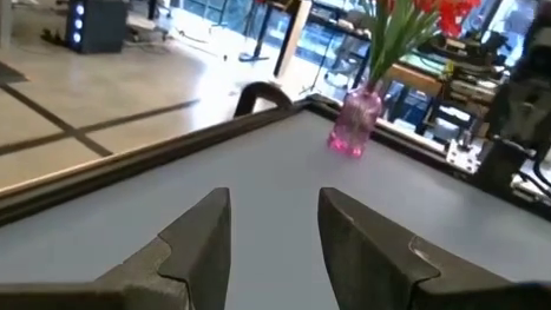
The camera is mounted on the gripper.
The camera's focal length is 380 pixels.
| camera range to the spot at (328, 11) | 4492 mm. |
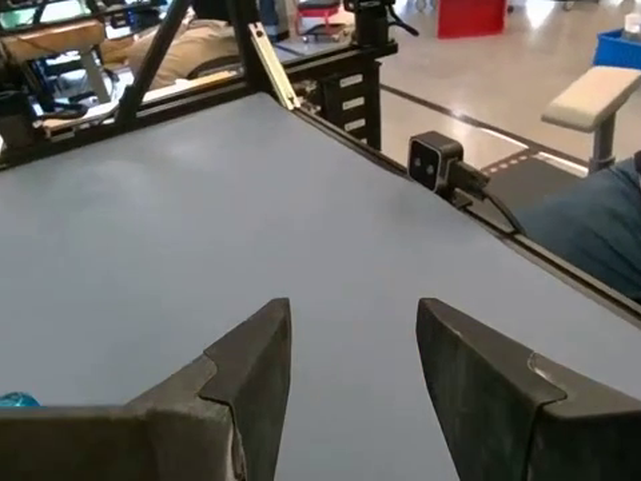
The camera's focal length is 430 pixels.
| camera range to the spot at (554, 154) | 2150 mm. |
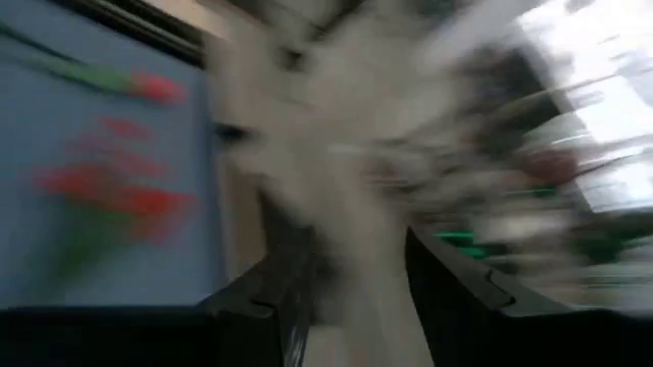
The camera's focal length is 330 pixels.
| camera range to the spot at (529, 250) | 2472 mm. |
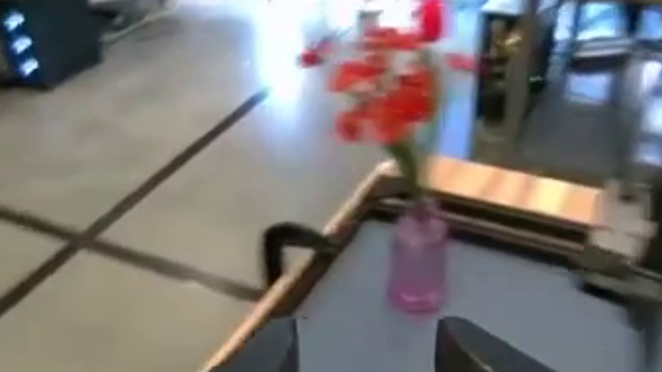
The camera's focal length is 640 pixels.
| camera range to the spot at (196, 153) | 2901 mm. |
